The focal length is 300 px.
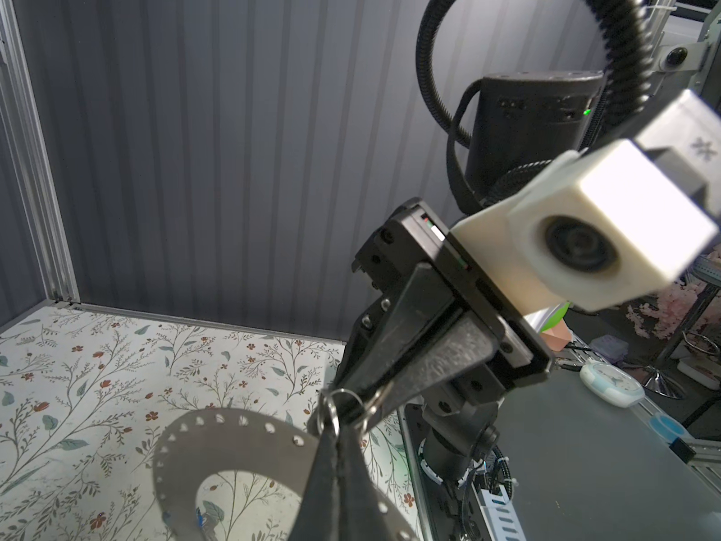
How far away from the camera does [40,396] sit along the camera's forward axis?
407 millimetres

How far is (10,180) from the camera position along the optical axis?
0.497 metres

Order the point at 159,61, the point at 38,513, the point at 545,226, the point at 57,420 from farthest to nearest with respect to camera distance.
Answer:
the point at 159,61 → the point at 57,420 → the point at 38,513 → the point at 545,226

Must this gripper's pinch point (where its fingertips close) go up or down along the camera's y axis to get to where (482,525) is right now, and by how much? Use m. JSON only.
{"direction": "down", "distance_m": 0.249}

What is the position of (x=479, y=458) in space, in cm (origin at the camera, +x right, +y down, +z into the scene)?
(14.2, 21.3, 38.0)

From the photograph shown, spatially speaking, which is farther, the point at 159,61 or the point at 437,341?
the point at 159,61

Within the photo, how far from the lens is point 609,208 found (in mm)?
77

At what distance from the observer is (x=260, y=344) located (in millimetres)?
600

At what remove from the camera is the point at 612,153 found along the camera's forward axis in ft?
0.257

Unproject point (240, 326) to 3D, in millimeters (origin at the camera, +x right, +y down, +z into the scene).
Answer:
(-260, 113, 635)

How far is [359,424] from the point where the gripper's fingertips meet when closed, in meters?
0.018

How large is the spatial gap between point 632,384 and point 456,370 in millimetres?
791

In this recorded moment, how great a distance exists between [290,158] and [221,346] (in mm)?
362

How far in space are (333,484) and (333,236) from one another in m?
0.575

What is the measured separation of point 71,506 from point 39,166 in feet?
1.809

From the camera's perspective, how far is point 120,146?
0.531 meters

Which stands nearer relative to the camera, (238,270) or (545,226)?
(545,226)

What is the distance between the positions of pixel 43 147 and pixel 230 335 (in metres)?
0.476

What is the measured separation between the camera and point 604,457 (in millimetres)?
546

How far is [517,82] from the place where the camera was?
15.9 centimetres

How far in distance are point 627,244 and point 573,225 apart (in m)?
0.013

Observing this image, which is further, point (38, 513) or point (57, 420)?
point (57, 420)

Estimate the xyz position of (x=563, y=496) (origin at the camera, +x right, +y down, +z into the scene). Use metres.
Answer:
(0.292, 0.307, 0.466)

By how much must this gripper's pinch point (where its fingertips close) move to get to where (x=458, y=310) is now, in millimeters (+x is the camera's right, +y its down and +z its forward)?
(51, -34, 45)

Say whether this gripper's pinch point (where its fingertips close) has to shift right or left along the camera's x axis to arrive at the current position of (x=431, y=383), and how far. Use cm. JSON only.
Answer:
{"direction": "right", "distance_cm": 3.7}

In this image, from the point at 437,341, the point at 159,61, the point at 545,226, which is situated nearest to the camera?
the point at 545,226

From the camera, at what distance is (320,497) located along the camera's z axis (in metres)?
0.067
